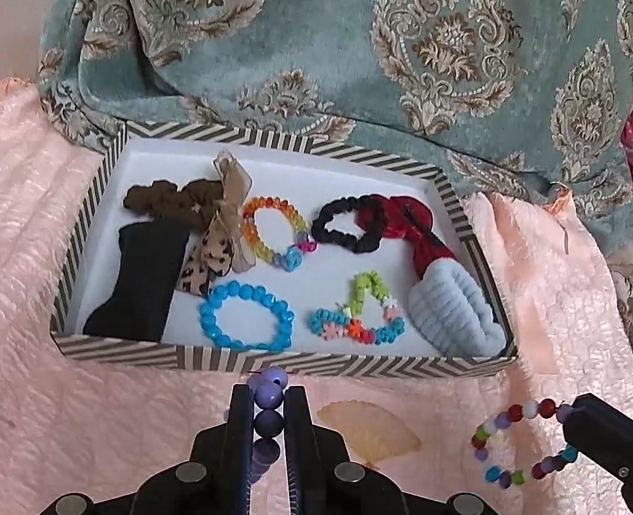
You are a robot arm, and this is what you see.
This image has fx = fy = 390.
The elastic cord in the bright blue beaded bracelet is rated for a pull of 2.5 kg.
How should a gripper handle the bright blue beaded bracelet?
Pinch it gently by a few beads and lift it slowly so the string isn't overstretched.

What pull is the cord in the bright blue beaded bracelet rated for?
The cord is rated for a pull of 2.5 kg.

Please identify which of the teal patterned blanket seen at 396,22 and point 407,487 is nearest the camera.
point 407,487

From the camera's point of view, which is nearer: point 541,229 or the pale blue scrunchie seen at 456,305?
the pale blue scrunchie seen at 456,305

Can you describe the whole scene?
A shallow box with a striped rim and a white inside sits on a pink quilted cover, with a teal patterned cloth behind it. It holds beaded bracelets and soft fabric hair accessories. Two black grippers are in front of the box, each with a beaded bracelet.

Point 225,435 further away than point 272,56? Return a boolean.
false

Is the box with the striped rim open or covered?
Open

